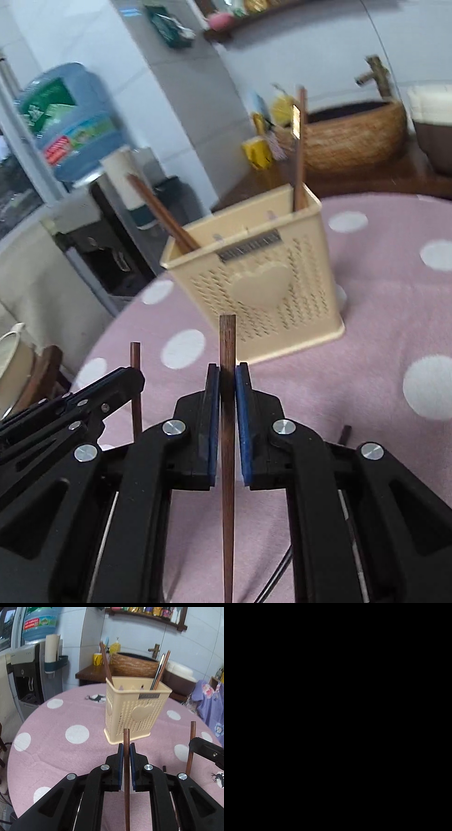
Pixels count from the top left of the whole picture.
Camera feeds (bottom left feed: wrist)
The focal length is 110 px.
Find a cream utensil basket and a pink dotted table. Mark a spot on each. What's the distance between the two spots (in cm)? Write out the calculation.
Cream utensil basket: at (135, 712), depth ≈ 23.2 cm
Pink dotted table: at (72, 759), depth ≈ 22.1 cm
Offset across the image ≈ 18.0 cm
Depth offset = 23.2 - 22.1 = 1.1 cm
Distance = √(offset across the image² + depth offset²) = √(18.0² + 1.1²) = 18.0 cm
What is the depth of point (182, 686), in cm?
60.7
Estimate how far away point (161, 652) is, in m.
0.884
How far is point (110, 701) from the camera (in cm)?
22.0
